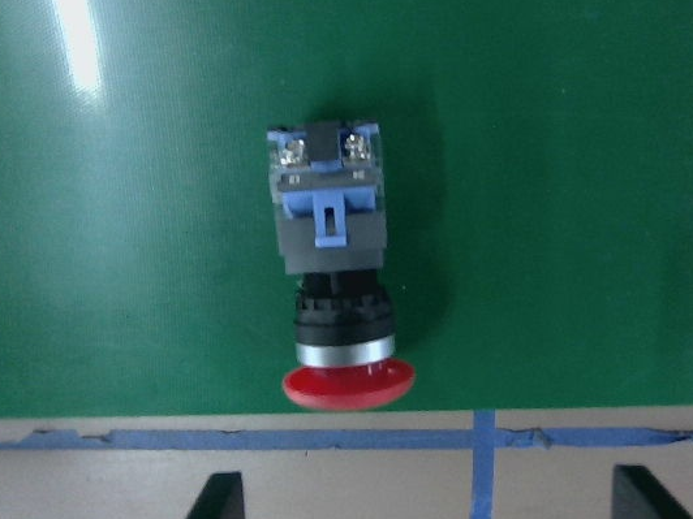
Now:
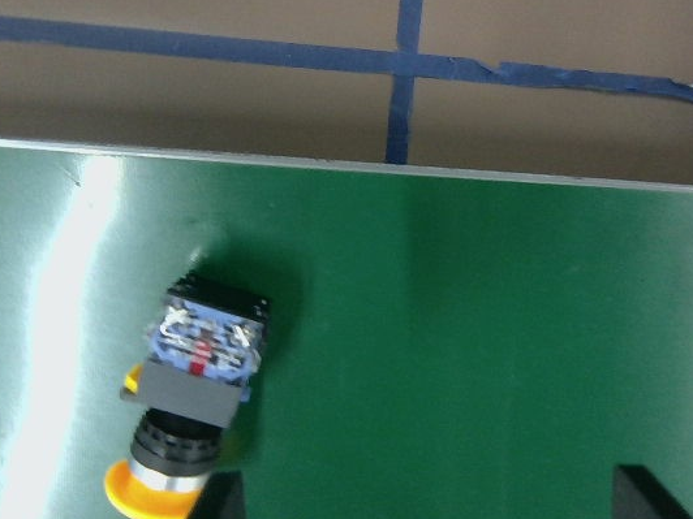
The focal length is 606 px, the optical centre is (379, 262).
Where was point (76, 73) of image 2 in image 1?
out of view
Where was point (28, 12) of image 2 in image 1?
out of view
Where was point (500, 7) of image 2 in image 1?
out of view
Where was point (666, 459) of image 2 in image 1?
out of view
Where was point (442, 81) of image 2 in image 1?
out of view
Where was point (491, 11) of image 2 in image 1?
out of view
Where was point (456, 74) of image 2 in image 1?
out of view
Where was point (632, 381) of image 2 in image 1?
out of view
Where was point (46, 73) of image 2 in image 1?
out of view
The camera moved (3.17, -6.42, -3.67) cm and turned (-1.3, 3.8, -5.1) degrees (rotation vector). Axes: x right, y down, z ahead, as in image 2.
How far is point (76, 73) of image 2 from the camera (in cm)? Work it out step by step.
In image 1: out of view, so can't triangulate
Estimated depth: about 26.4 cm
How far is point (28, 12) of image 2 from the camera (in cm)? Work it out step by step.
In image 1: out of view, so can't triangulate
Estimated depth: about 25.8 cm
